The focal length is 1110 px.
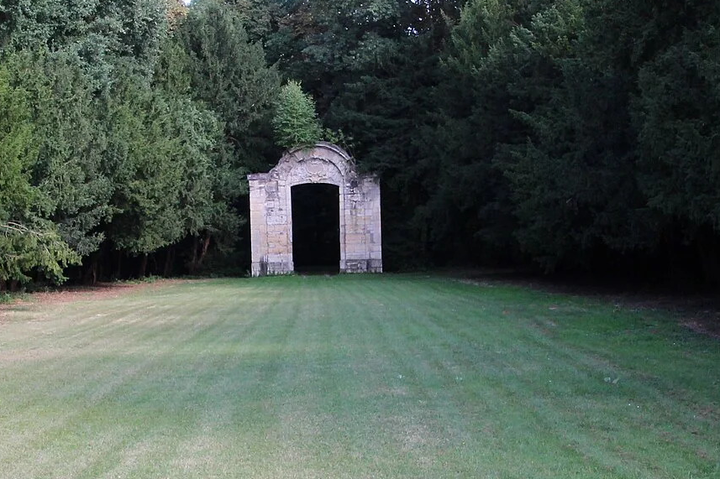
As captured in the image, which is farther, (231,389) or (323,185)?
(323,185)

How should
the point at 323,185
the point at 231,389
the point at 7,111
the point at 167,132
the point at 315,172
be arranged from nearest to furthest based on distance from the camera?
the point at 231,389
the point at 7,111
the point at 167,132
the point at 315,172
the point at 323,185

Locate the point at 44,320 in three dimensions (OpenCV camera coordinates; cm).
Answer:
(-750, 194, 2611)

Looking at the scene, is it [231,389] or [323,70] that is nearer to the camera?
[231,389]

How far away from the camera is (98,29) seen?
43358mm

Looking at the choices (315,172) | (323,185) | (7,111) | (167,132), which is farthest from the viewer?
(323,185)

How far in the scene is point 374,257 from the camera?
52.4 m

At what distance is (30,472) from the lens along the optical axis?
870 centimetres

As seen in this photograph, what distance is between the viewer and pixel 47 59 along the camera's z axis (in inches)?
1419

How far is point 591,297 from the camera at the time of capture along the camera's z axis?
3136cm

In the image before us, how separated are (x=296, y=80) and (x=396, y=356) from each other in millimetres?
45077

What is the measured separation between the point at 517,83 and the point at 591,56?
9861mm

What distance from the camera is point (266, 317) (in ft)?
86.1

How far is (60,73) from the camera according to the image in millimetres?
35827

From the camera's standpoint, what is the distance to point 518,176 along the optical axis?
33788mm

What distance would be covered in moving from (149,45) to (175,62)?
2.02 meters

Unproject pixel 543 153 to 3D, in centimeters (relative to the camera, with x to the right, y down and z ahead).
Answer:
(544, -254, 3313)

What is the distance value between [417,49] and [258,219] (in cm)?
1215

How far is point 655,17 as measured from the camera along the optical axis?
25.0m

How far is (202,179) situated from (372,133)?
37.0 ft

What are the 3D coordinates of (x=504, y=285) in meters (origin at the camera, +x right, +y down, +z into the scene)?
(5.03, 1.62, 38.71)

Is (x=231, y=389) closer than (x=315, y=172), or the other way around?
(x=231, y=389)

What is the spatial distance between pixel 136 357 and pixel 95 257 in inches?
1141
